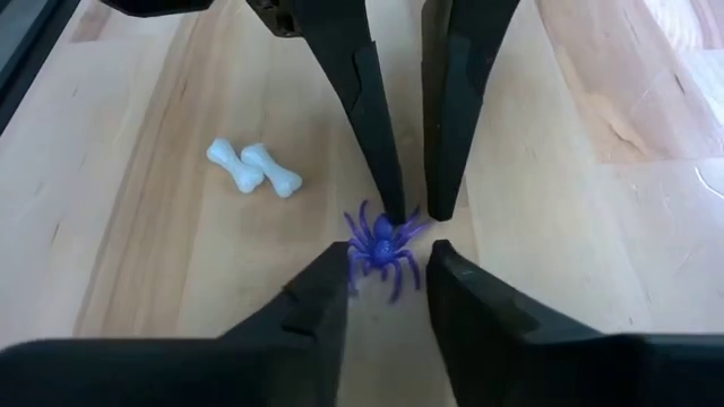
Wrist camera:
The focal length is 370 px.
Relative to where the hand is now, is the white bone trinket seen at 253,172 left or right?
Left.
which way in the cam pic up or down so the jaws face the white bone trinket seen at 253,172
Up.
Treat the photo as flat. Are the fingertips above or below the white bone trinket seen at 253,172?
Below.
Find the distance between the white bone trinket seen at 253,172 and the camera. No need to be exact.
Approximately 0.12 m.
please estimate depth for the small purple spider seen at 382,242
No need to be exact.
Approximately 0.11 m.
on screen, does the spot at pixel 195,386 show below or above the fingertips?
Below.
